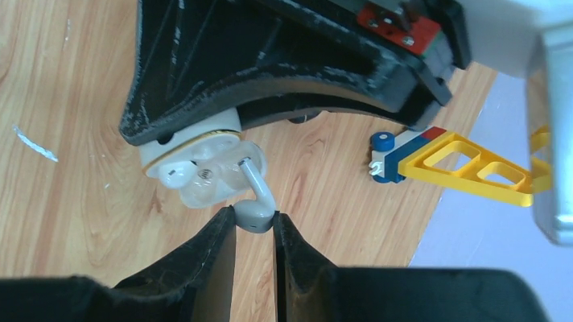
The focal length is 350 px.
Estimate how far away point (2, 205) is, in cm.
23.0
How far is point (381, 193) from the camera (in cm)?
48.8
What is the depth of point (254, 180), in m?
0.143
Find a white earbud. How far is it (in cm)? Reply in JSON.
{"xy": [255, 211], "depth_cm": 14.0}
